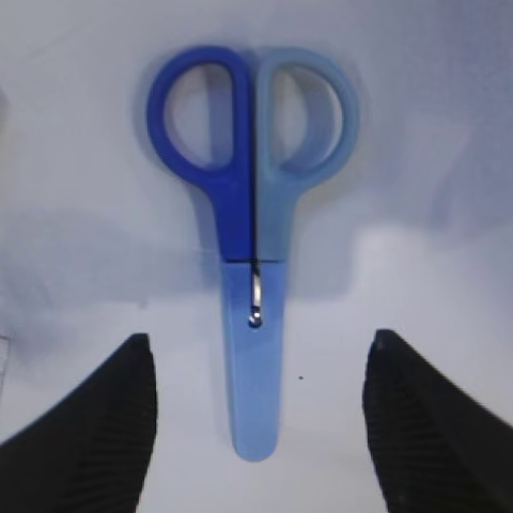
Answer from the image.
Work out where to send the fingers, relative to themselves, to reach the light blue blade cover at (254, 385). (in cm) left by 0.1, down by 3.3, forward by 2.5
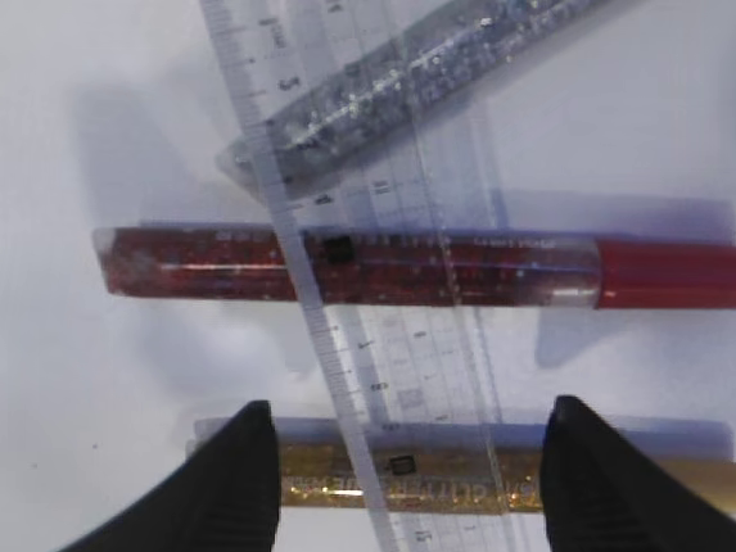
Work out where to send the fingers, relative to themselves, to reach the gold glue pen at (513, 483). (in cm) right by 2.4, down by 2.7, forward by 1.1
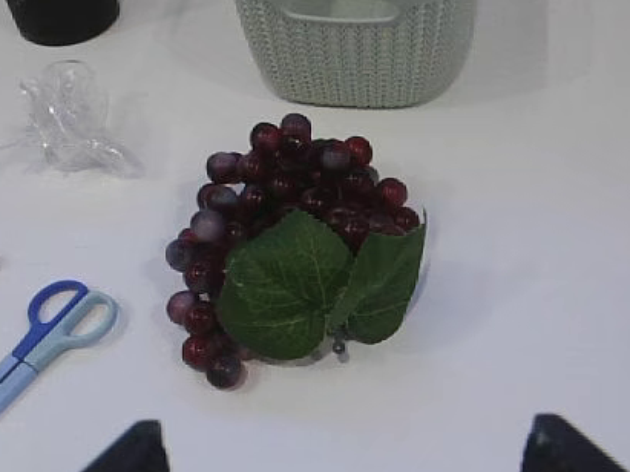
Work out where to send the fingers, relative to themselves, to reach the basket at (353, 20). (in cm) right by 1.4, up by 2.8, forward by 37.0
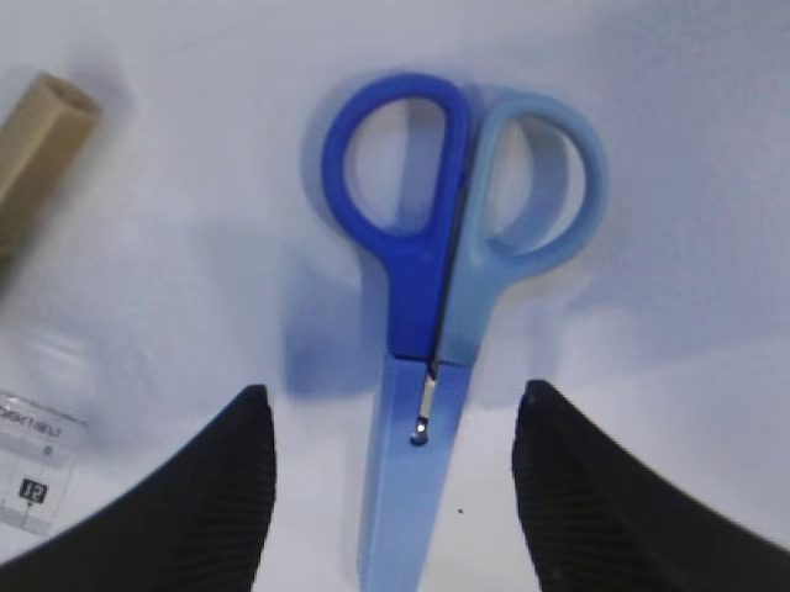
Work out where to send the fingers, relative to themselves, to reach the blue scissors at (435, 321). (in cm) right by 0.9, up by 1.4, forward by 0.6
